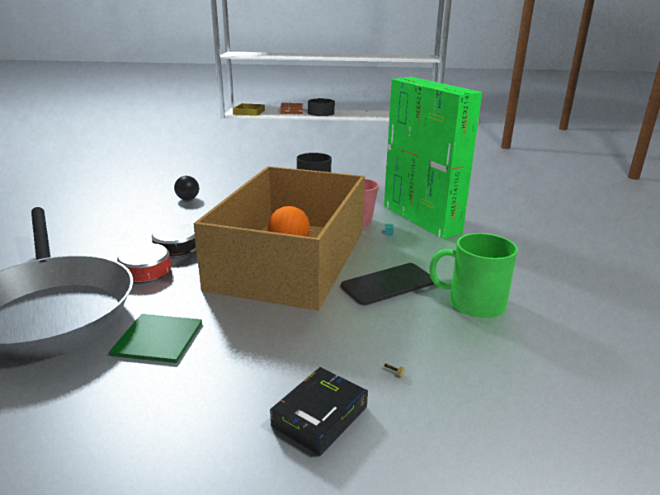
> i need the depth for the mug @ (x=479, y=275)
30 inches
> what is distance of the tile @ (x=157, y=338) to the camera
29 inches
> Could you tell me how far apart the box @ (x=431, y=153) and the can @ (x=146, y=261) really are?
22 inches
